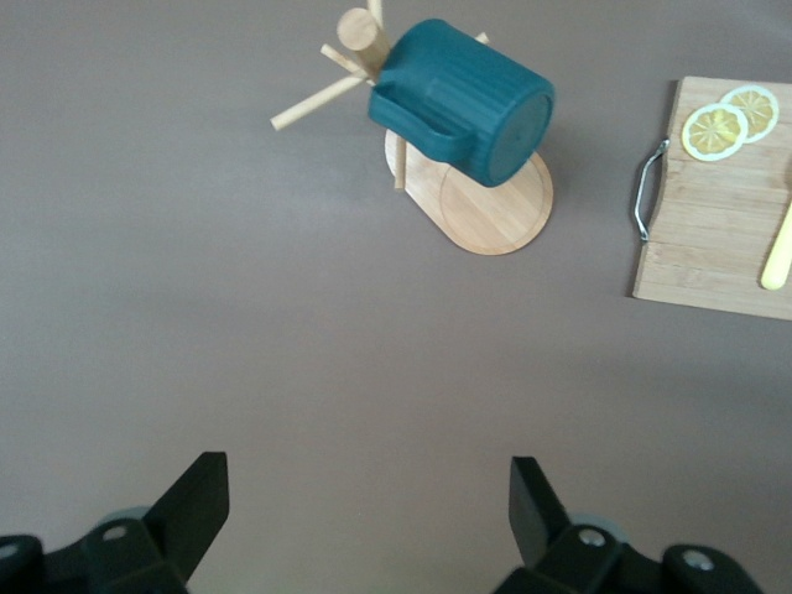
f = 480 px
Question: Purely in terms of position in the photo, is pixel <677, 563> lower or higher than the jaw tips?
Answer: lower

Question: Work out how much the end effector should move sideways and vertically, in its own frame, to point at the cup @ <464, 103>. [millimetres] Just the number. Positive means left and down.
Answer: (-49, -171)

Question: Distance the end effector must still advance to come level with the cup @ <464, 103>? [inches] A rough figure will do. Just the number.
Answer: 6

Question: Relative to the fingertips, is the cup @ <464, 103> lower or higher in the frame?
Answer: higher

